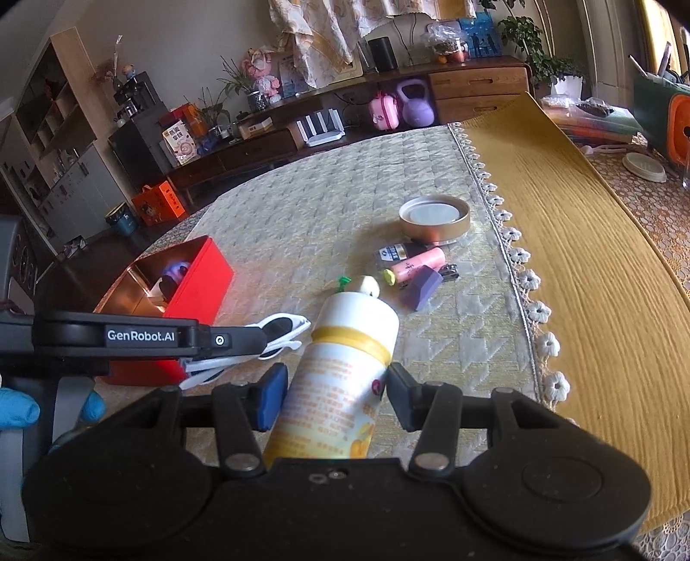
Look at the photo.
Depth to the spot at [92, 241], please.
Roughly 10.2 ft
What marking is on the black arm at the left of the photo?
white lettering reading GenRobot.AI
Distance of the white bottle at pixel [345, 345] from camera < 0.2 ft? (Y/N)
N
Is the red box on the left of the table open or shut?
open
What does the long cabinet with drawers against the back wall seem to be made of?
wood
